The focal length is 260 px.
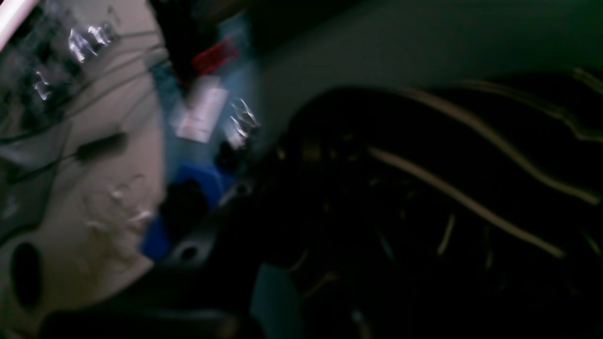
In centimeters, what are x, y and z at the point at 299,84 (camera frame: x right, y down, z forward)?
(-0.9, -12.0, 35.0)

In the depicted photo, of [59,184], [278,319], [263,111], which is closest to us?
[278,319]

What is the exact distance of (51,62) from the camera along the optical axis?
64.6 cm

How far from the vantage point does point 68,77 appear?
609mm

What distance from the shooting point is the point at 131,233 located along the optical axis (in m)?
0.380

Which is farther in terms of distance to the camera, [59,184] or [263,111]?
[59,184]

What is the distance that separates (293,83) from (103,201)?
37.3 centimetres

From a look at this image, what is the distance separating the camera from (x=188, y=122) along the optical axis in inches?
16.05

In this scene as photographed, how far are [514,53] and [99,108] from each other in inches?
27.23

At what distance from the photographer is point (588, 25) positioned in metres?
0.240

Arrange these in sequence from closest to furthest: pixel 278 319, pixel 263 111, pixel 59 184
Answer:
pixel 278 319, pixel 263 111, pixel 59 184

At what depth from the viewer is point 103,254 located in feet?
1.272

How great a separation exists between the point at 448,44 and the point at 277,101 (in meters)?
0.216

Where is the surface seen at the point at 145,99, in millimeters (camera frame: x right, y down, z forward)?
(-298, -134, 471)

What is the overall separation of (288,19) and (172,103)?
0.238 m

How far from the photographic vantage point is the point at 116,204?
413 millimetres

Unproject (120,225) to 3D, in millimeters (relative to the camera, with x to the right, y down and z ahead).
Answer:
(-287, 83, 393)

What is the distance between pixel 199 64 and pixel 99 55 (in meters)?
0.360

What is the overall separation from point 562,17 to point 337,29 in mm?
242

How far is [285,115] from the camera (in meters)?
0.341

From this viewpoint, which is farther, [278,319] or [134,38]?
[134,38]

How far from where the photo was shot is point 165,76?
46.7 cm

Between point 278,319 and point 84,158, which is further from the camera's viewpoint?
point 84,158
